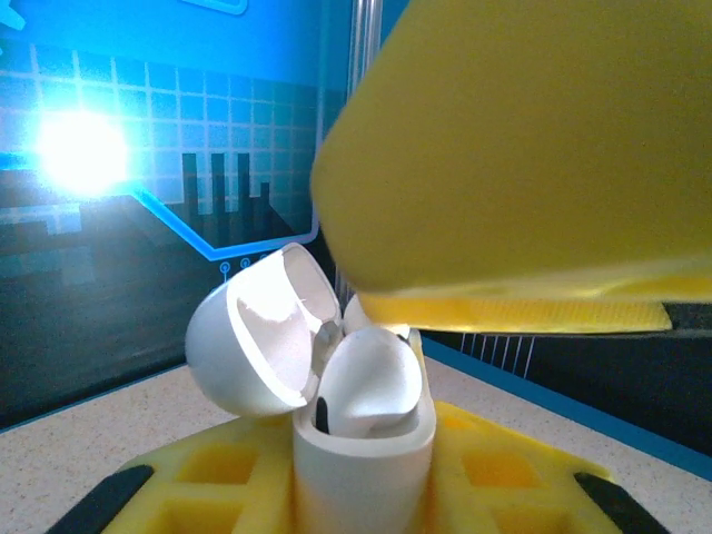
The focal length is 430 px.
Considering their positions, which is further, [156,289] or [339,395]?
[156,289]

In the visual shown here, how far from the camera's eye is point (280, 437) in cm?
6.8

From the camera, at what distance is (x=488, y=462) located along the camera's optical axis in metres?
0.064

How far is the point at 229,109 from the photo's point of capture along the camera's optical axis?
23.85 inches

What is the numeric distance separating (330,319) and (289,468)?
3.3 centimetres

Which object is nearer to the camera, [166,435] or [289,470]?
[289,470]

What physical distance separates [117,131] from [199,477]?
0.548 meters

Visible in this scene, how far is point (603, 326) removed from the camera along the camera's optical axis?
8.4 cm

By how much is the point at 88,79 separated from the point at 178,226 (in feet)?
0.657

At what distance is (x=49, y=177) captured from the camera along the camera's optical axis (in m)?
0.468

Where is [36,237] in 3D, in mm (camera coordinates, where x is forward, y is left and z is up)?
(473, 353, 32)

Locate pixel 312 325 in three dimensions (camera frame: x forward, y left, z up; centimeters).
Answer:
(7.8, 0.8, -1.1)

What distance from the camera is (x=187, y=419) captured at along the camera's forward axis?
0.508m

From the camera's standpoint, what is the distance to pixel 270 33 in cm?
62.2

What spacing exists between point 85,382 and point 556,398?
64.2cm

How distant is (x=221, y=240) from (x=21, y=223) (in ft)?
0.812

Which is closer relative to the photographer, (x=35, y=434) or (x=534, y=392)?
(x=35, y=434)

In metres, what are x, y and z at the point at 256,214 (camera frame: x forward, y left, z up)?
(0.684, 0.157, 0.082)

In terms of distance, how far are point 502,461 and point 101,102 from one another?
56.8 cm

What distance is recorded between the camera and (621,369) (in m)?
0.569

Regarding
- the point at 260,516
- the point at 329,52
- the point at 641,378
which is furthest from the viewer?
the point at 329,52

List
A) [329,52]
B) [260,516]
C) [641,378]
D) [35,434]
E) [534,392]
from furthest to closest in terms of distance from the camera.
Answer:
1. [329,52]
2. [534,392]
3. [641,378]
4. [35,434]
5. [260,516]

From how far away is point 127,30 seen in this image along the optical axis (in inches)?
19.21
